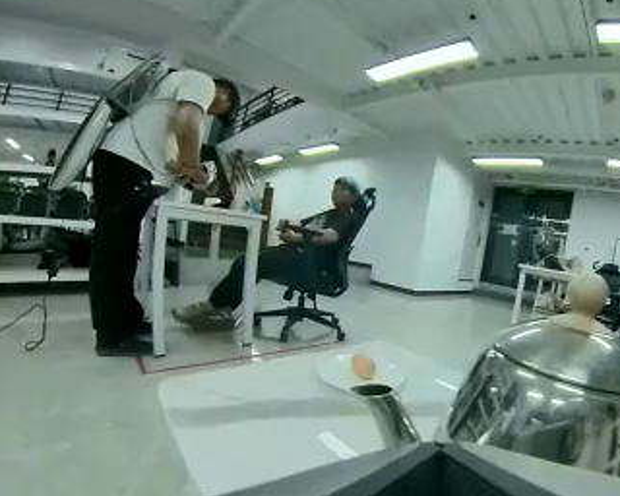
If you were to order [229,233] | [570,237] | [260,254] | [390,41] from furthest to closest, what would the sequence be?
[229,233]
[570,237]
[390,41]
[260,254]

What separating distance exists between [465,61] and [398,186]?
2434 millimetres

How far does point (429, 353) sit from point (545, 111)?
344.2 centimetres

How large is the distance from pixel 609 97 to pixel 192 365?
4.34m

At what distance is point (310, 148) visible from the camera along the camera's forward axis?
6.01m

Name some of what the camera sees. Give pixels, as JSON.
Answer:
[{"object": "kettle", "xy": [578, 392]}]

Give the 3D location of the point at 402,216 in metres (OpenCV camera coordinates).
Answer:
(1.472, -0.561, 4.733)

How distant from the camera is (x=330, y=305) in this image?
3.12m

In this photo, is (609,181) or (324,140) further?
(324,140)

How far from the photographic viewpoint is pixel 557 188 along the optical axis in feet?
12.28

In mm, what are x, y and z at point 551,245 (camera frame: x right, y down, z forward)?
(2445, -123, 2352)

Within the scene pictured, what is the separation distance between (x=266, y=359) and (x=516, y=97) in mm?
3843

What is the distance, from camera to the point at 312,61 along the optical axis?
361.8 centimetres

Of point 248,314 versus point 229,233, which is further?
point 229,233

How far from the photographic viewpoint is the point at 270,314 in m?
2.14

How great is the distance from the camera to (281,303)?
9.166 feet

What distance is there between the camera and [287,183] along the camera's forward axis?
7042 mm

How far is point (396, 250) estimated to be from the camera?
15.664 feet
